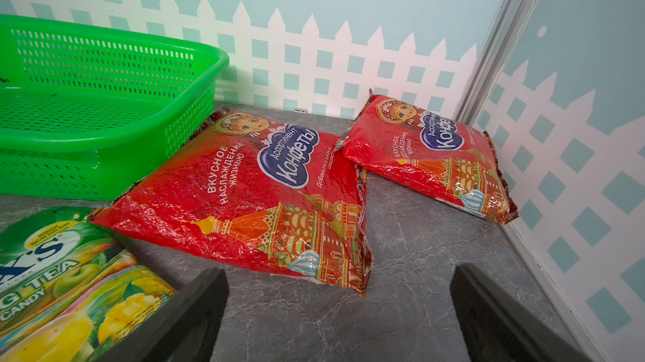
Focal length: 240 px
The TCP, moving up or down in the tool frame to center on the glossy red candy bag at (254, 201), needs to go 5.4 cm down.
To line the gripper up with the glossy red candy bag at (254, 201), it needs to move 8.1 cm left.
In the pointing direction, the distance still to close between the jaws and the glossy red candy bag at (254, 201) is 12.0 cm.
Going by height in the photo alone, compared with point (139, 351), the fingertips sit higher.
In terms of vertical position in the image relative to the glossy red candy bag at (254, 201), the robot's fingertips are further down.
